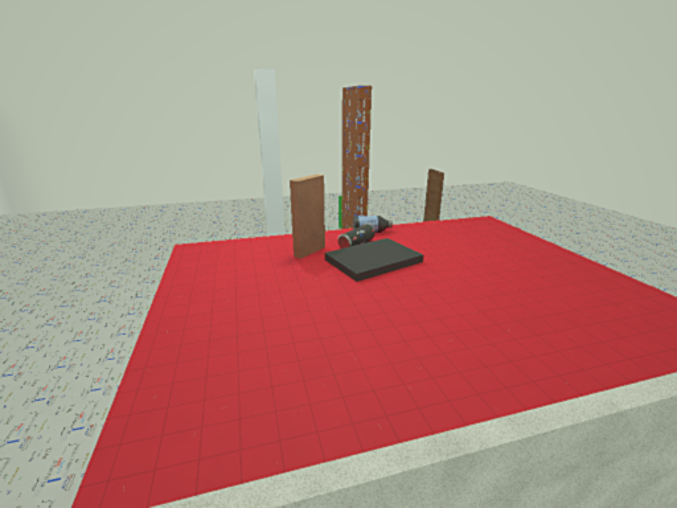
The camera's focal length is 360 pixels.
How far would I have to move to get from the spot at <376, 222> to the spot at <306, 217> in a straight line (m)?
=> 0.292
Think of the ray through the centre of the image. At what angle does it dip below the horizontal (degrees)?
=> 23
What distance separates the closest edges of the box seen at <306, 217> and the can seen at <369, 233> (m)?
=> 0.040
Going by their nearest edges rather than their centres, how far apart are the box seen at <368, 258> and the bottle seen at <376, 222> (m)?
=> 0.091
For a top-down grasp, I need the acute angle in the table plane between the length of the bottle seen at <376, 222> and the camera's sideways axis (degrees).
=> 6
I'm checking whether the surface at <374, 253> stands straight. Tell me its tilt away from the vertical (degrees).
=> 90
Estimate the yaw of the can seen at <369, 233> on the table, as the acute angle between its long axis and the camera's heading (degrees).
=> 39
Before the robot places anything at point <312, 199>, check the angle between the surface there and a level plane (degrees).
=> 90
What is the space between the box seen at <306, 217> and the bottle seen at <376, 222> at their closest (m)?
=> 0.142
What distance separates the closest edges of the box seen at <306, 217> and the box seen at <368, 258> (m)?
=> 0.061
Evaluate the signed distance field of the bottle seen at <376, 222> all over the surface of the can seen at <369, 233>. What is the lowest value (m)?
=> 0.018
